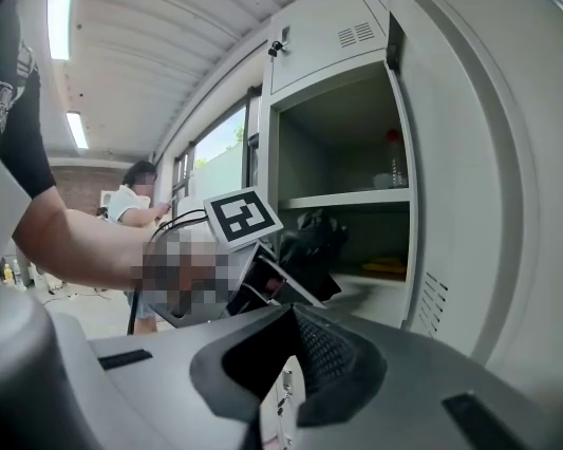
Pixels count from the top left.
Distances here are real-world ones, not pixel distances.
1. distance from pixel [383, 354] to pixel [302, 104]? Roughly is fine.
39 cm or so.
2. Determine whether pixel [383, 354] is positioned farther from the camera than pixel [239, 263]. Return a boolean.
false
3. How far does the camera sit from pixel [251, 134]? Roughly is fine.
Somewhere near 144 cm.
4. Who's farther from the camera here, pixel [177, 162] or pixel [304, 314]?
Farther: pixel [177, 162]
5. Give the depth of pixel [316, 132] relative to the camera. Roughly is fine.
Its depth is about 42 cm.
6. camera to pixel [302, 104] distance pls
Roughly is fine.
Pixel [302, 104] sits about 29 cm away.
